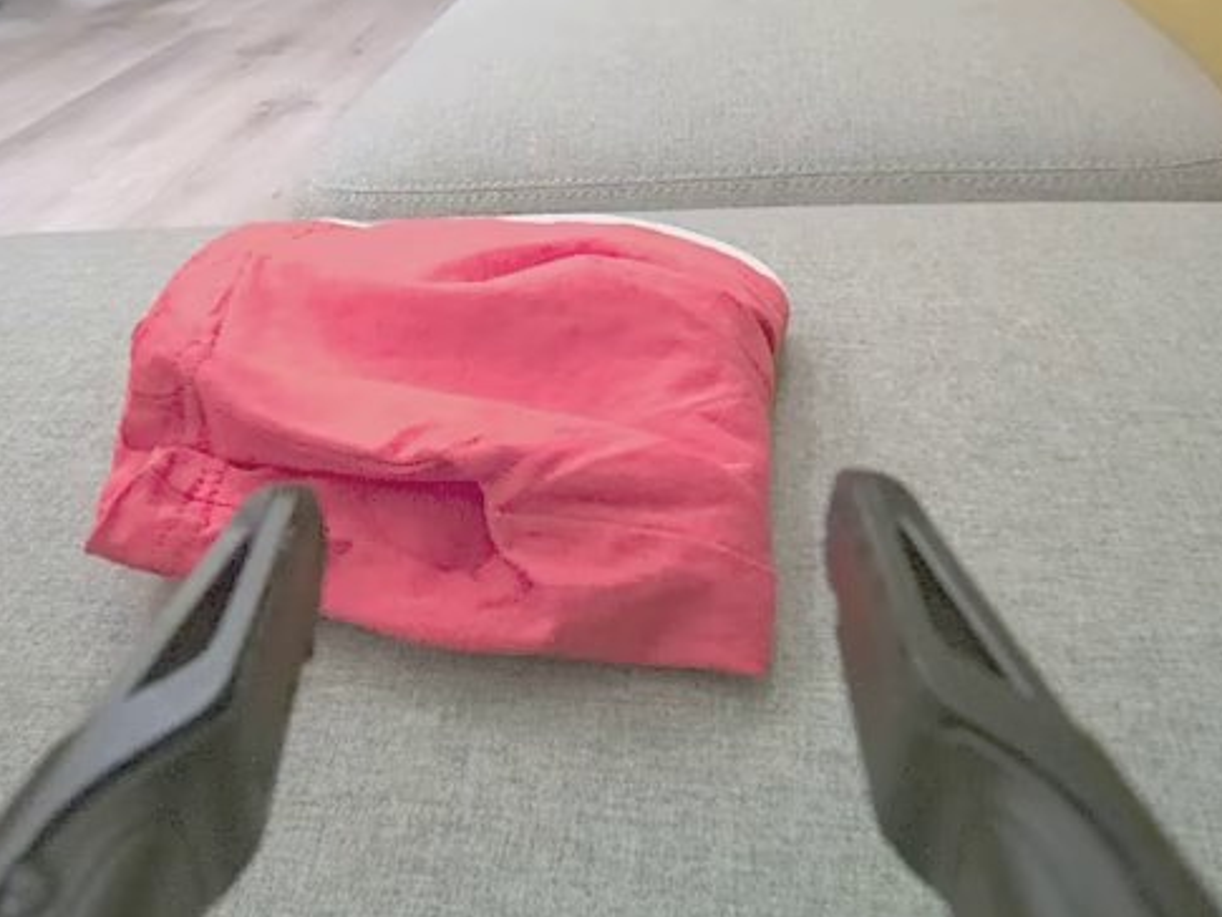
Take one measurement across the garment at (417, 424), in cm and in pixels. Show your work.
True size ≈ 14.0 cm
Edges: (126, 400), (769, 455)
Apparent size = √((769 - 126)² + (455 - 400)²) = 645 px
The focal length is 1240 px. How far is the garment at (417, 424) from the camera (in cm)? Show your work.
Depth = focal length × true size / apparent size = 1240 × 14.0 / 645 = 26.9 cm
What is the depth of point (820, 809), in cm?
21.8
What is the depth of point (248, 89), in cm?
234.4
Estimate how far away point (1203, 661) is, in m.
0.24
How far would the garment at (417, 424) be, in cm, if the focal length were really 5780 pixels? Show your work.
Depth = focal length × true size / apparent size = 5780 × 14.0 / 645 = 125.5 cm
